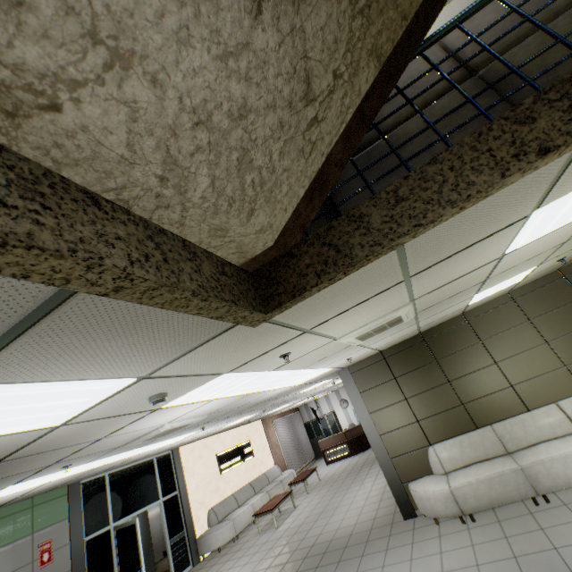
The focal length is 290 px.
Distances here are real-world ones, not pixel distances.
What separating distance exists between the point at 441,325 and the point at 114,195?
7.14m

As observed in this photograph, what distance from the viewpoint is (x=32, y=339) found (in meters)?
1.17

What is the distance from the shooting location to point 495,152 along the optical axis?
1.35 m

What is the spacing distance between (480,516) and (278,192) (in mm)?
6793

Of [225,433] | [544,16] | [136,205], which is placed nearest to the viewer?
[136,205]

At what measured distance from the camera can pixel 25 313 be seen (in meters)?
1.02

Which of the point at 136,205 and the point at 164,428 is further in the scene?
the point at 164,428

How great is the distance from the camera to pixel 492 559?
3977mm

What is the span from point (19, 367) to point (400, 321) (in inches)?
150

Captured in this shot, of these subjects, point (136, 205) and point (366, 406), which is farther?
point (366, 406)

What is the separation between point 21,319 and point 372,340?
15.4ft

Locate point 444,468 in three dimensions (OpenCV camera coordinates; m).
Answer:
(3.21, 3.69, 5.78)

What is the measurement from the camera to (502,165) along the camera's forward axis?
132cm

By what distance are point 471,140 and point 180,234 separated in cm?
147

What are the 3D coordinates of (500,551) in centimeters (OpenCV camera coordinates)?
(304, 377, 406)

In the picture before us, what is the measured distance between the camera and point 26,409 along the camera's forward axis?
1.81m

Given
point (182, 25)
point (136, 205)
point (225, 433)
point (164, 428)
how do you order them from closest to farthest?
point (182, 25) < point (136, 205) < point (164, 428) < point (225, 433)

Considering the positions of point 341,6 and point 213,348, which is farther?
point 213,348

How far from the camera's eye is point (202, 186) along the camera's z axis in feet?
3.63

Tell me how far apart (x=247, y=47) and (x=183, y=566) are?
12123 mm

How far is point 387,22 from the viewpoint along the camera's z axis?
4.75 feet

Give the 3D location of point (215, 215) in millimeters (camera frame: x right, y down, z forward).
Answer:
(-309, -309, 1258)

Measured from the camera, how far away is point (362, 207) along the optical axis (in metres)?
1.58
